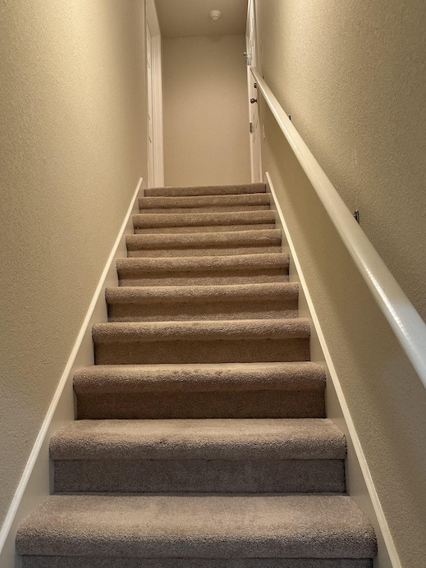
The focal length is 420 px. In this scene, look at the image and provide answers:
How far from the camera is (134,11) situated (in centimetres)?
308

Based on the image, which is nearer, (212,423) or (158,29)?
(212,423)

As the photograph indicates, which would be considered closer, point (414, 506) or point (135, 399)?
point (414, 506)

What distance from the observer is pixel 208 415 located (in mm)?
1509

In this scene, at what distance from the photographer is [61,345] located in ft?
4.75

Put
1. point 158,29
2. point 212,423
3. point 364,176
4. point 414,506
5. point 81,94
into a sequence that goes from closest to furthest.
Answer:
point 414,506
point 364,176
point 212,423
point 81,94
point 158,29

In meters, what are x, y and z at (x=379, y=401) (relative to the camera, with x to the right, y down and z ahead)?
(0.40, 0.28, 1.02)

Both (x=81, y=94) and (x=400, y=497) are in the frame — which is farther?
(x=81, y=94)

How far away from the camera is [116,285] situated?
2.18 m

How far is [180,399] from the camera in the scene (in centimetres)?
152

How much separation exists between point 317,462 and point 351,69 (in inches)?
44.4

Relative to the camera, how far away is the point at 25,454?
115 centimetres

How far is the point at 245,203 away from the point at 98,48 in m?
1.36

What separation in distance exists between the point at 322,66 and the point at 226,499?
1446 millimetres

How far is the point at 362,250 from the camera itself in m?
0.87

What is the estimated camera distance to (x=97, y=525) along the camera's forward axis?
1.08 metres

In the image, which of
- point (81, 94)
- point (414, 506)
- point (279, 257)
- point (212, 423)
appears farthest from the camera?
point (279, 257)

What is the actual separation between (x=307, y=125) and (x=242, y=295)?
2.56ft

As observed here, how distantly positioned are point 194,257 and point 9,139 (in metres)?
1.24

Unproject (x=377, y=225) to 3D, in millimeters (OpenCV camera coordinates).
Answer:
(395, -142, 1016)

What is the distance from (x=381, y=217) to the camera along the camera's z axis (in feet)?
3.26

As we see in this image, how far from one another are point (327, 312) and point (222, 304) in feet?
1.94

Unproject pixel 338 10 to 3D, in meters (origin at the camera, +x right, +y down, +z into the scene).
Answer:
(0.38, -0.83, 1.26)
